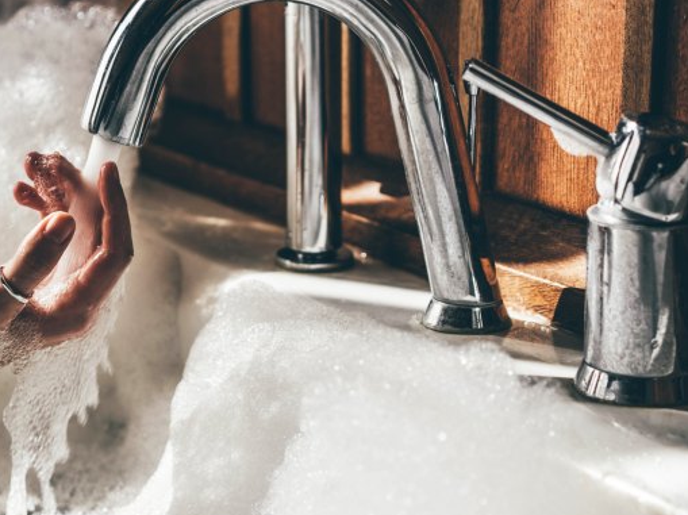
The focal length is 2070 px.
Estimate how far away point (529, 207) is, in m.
1.113
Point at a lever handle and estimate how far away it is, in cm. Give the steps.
Location: (538, 111)
Endpoints: (464, 66), (610, 152)
Size in pixels = √((610 - 464)² + (152 - 66)²) = 169 px
True size ≈ 7.7 cm
Depth = focal length × true size / size in pixels = 2070 × 7.7 / 169 = 94.3 cm
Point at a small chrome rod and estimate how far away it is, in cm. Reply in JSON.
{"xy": [312, 99], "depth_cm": 113.4}
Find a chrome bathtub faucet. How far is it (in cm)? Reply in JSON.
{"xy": [403, 88], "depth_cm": 100.0}
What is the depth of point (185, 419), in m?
1.102
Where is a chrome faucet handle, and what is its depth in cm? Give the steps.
Location: (637, 245)
Endpoints: (602, 129), (673, 403)
Size in pixels = √((673 - 602)² + (403 - 129)²) = 283 px
True size ≈ 12.8 cm
Depth = focal length × true size / size in pixels = 2070 × 12.8 / 283 = 93.6 cm
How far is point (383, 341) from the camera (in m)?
1.047
